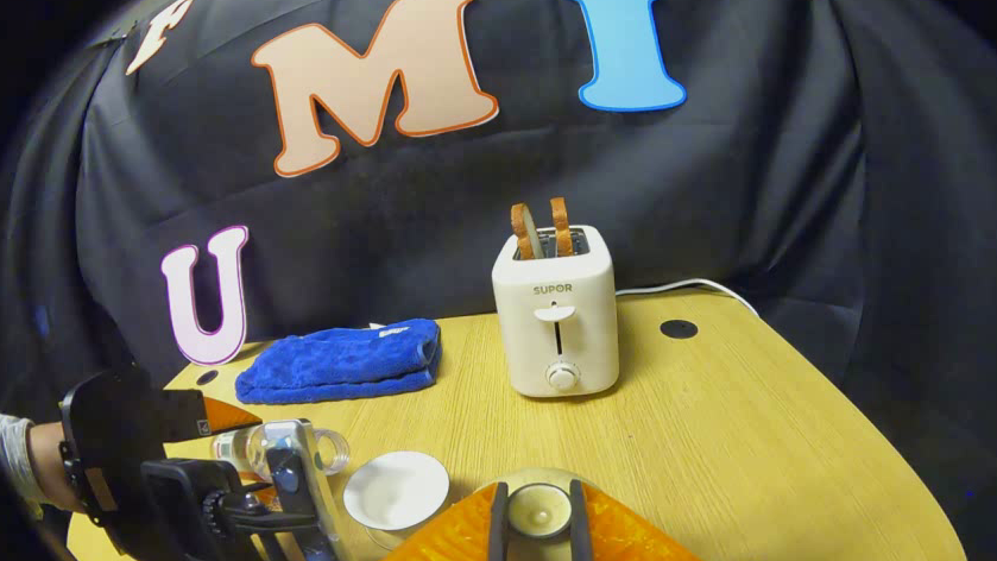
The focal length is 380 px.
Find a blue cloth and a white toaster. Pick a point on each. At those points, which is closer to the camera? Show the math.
Blue cloth: at (335, 364), depth ≈ 51.6 cm
White toaster: at (557, 313), depth ≈ 35.9 cm
Depths: 35.9 < 51.6
Closer: white toaster
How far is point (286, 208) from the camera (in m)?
0.555
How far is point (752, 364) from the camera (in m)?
0.425
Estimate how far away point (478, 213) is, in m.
0.590
